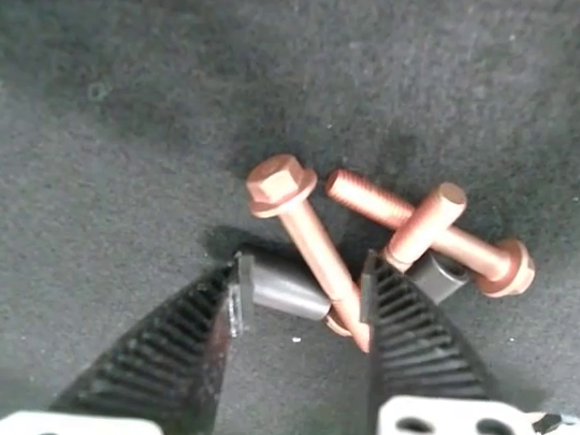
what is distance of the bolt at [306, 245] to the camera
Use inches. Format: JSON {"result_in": 5.6}
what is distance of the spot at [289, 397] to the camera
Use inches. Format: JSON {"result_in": 9.0}
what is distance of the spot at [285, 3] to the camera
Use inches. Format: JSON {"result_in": 4.1}
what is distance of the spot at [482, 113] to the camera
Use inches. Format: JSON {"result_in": 4.6}
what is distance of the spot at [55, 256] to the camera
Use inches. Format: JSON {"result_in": 6.8}
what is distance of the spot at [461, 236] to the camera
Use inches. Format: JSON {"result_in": 5.6}
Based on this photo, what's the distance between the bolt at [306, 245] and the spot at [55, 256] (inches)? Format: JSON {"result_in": 3.6}
